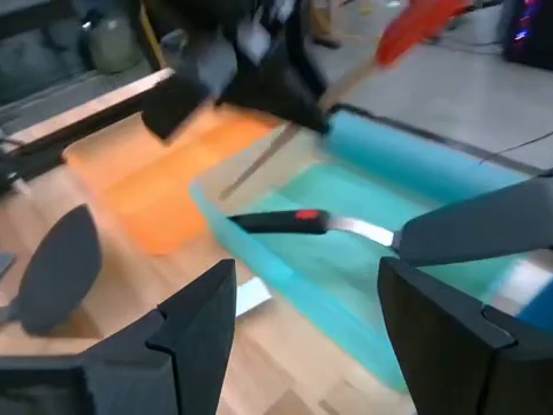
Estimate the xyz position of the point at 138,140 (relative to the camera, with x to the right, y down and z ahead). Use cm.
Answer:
(-20.1, -9.8, 54.4)

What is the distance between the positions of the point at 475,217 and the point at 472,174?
0.255ft

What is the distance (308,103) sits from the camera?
0.772 feet

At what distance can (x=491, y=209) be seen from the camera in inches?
10.55

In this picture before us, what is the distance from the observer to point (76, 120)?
65.1cm

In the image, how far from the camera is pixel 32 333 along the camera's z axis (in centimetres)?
32.3

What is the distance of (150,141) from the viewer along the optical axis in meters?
0.550

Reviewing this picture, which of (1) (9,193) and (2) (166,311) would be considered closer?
(2) (166,311)

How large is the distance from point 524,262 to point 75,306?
0.375m

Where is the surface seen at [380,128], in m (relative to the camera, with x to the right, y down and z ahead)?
(0.108, -0.082, 0.387)

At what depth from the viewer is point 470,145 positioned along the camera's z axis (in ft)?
6.080

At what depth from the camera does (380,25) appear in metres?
3.324

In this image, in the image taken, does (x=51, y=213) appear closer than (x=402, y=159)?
No

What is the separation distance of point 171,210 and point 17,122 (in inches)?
121.87

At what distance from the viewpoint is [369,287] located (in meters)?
0.318

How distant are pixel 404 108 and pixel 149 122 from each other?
7.401 feet

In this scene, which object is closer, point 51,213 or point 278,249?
point 278,249
